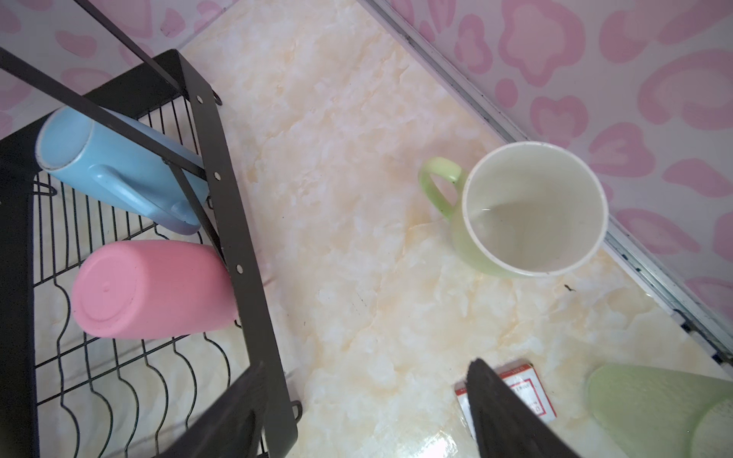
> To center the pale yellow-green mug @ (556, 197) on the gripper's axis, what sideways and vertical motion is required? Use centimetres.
Right 13.7 cm; up 2.5 cm.
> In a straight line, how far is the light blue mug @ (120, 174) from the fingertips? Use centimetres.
24.9 cm.
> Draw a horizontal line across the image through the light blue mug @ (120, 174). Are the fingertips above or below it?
Below.
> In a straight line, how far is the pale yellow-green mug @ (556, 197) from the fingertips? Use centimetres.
18.0 cm.
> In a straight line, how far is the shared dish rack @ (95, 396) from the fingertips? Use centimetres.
36.0 cm.
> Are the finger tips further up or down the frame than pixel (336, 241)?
Down.
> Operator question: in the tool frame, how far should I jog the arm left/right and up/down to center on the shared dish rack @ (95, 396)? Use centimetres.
Left 29.0 cm; down 18.4 cm.
